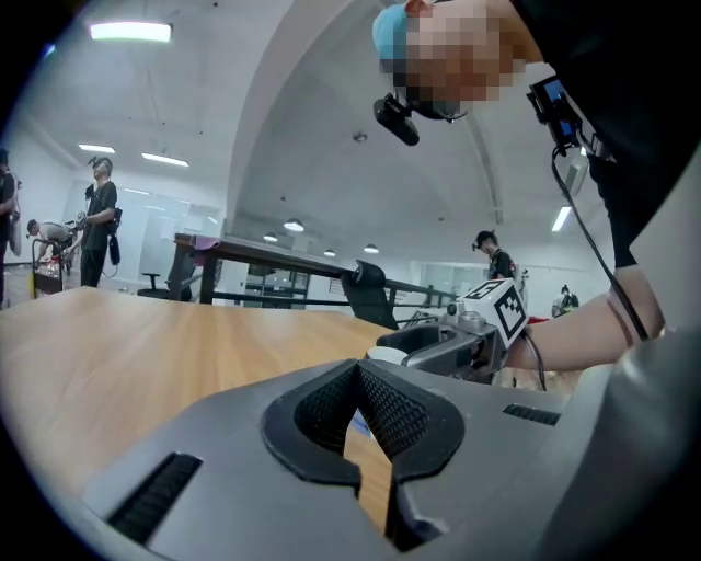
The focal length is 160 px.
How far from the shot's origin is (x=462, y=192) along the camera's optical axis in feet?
10.873

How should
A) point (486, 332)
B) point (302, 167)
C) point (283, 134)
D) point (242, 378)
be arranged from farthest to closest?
point (302, 167)
point (283, 134)
point (242, 378)
point (486, 332)

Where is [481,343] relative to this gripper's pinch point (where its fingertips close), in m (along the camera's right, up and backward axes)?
(0.139, -0.022, -0.047)

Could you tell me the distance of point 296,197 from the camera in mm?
4397

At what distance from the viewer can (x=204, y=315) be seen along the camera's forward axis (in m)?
0.414

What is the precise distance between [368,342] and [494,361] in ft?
1.299

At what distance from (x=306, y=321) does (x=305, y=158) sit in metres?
3.657

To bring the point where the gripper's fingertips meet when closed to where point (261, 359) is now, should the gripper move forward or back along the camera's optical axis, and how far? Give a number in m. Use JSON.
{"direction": "forward", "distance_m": 0.173}

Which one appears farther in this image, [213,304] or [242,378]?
[213,304]

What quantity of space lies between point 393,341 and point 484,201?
16.473ft

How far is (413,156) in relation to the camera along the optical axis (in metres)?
2.629

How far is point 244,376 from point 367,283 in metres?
0.894

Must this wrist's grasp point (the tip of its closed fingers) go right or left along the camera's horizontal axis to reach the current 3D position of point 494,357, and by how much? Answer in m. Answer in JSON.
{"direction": "right", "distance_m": 0.155}

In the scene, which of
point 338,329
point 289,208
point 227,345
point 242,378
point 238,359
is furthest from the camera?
point 289,208

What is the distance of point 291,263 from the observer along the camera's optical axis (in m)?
0.869

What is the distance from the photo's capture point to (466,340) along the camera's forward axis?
0.155 m

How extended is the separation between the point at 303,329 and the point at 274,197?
5154 millimetres

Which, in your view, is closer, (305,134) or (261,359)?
(261,359)

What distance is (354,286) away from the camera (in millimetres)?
997

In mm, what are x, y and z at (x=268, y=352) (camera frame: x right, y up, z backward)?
(-188, -161, -322)

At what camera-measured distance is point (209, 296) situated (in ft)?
2.038

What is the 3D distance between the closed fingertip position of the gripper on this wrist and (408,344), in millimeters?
161

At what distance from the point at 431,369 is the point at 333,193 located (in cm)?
471.5

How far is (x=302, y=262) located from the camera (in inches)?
36.19

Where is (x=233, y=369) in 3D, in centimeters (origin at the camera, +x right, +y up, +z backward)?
(-20.7, -15.6, -22.5)

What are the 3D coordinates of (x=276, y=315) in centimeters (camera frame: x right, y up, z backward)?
(-32.1, -14.9, -63.5)

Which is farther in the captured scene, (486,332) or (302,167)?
(302,167)
